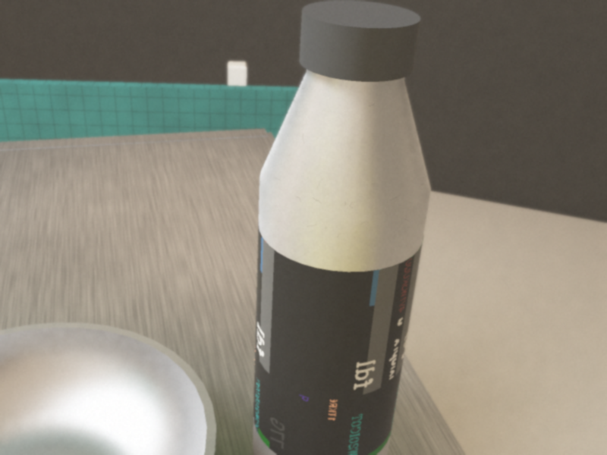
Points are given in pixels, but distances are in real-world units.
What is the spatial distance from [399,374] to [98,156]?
11.87 inches

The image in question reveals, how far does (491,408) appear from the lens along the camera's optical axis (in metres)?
2.174

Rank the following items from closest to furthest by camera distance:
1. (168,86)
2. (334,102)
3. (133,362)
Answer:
1. (334,102)
2. (133,362)
3. (168,86)

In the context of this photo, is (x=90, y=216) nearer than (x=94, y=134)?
Yes

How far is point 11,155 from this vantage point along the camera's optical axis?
1.471 feet

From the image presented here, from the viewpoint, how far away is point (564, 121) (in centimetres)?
314.0

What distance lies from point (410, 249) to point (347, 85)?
50 millimetres

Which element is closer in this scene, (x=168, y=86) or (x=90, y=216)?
(x=90, y=216)

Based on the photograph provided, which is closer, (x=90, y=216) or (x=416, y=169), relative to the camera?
(x=416, y=169)

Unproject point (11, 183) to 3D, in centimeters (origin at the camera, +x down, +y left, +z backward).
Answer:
(-2.7, 17.6, -41.5)

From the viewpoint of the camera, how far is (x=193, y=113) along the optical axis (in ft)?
3.475

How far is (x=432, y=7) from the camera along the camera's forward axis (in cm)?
307.9

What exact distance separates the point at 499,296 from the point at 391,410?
2.609m

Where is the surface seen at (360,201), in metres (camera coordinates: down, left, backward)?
(-0.007, -0.014, -0.176)

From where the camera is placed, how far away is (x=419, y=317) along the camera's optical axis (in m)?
2.567

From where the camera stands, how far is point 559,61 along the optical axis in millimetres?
3027

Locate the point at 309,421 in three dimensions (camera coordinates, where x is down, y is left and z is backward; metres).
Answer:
(0.060, -0.002, -0.213)

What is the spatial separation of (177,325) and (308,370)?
118mm

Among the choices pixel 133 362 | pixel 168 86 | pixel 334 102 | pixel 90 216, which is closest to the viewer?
pixel 334 102

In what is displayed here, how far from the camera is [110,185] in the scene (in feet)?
1.378

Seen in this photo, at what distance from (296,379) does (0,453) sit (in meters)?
0.110

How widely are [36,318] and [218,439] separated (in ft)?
0.357

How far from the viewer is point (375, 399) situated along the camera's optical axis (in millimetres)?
213
